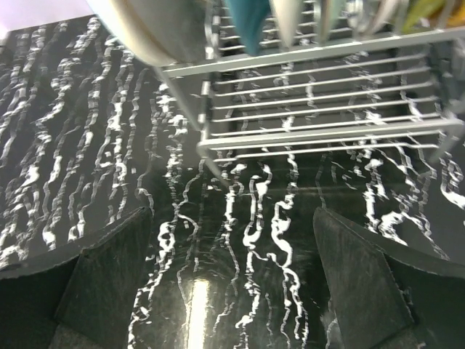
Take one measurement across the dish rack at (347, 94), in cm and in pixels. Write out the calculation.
Physical size ≈ 31.0 cm
Edges: (171, 92), (445, 92)
Size in the image = 445 - 171 = 274 px
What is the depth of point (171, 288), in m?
0.395
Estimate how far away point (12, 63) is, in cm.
67.8
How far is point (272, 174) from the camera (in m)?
0.419
